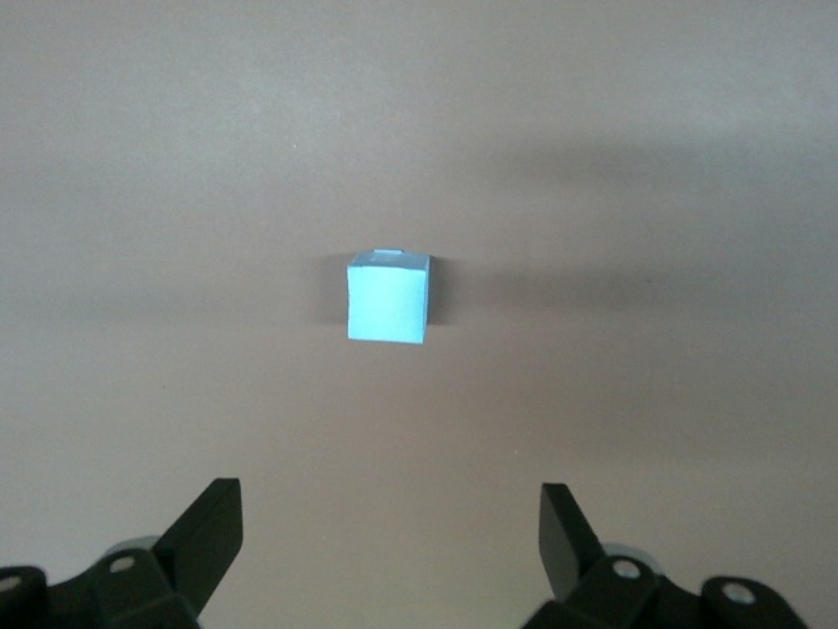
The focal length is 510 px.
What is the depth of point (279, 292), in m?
0.45
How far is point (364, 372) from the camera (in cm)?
47.5
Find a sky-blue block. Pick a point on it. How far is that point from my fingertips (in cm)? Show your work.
Where the fingertips would meet: pixel (391, 512), depth: about 16.4 cm
Sky-blue block: pixel (388, 278), depth: about 38.5 cm
Ahead = object depth - fingertip depth = 38.5 - 16.4 = 22.1 cm
Right of the fingertips: about -1.6 cm
Down from the fingertips: about -9.4 cm
Total distance = sqrt(ahead^2 + right^2 + down^2) = sqrt(22.1^2 + (-1.6)^2 + (-9.4)^2) = 24.1 cm
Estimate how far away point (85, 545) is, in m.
0.56
